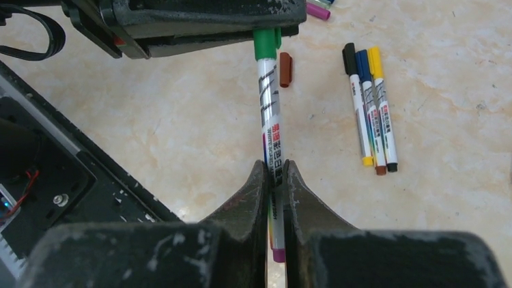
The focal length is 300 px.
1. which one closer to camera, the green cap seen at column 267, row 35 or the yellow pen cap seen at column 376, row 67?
the green cap
